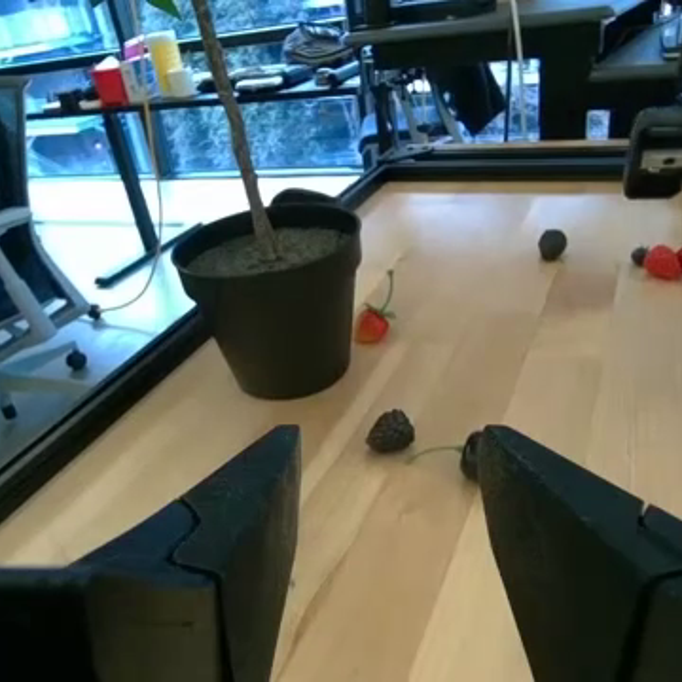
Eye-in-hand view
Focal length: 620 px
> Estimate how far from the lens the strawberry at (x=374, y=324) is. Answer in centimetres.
43.9
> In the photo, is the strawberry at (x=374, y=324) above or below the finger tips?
above
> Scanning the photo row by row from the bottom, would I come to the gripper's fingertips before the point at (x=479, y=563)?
no
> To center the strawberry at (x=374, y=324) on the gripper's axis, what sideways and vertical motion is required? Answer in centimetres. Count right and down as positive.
[1.4, 7.9]
